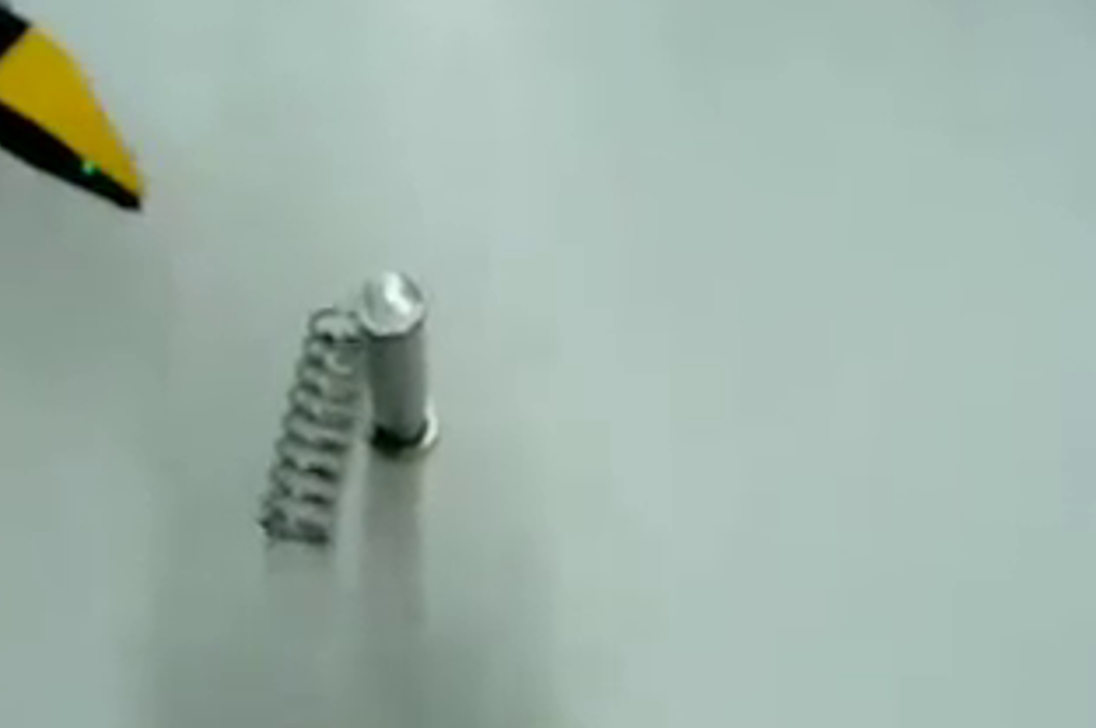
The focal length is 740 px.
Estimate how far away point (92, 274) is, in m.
0.181
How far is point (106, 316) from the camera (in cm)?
17.7
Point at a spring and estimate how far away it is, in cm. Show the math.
Pixel: (316, 439)
Edges: (290, 541), (349, 314)
Size in pixels = sqrt((349 - 290)^2 + (541 - 314)^2) = 235 px
Physical size: about 5.4 cm
Distance = focal length * physical size / size in pixels = 740 * 5.4 / 235 = 17.0 cm
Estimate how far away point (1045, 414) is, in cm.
17.9
